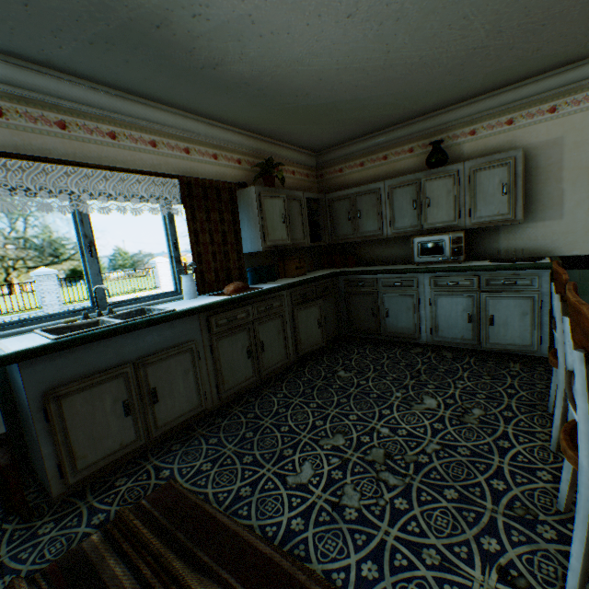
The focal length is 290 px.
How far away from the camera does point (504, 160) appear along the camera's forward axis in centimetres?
346

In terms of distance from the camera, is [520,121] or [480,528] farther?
[520,121]

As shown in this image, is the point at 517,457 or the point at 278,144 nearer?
the point at 517,457

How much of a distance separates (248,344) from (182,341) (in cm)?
82

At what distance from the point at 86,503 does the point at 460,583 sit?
2.28 metres

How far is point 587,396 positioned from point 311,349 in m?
3.24

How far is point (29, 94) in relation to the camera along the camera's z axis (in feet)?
7.75

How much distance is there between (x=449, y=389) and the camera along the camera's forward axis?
296cm

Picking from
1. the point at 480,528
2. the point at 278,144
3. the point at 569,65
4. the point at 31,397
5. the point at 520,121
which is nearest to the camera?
the point at 480,528

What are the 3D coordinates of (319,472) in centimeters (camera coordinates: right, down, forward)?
(18, 125, 206)

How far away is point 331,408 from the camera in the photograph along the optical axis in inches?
113

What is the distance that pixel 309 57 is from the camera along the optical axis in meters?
2.60

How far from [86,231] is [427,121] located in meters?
4.50

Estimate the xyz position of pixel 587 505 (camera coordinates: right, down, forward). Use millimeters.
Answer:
(1116, 804, 1121)

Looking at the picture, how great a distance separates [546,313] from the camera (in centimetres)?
327

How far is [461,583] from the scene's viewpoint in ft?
4.35

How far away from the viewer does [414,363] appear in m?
3.68

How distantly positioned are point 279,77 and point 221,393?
3.18m

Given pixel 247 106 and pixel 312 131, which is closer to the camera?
pixel 247 106

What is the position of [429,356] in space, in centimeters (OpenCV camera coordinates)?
(175, 81, 382)

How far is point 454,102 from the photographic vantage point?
3824 millimetres

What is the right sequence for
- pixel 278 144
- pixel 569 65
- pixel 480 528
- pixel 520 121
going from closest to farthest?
pixel 480 528, pixel 569 65, pixel 520 121, pixel 278 144

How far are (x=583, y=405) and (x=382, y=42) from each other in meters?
2.94
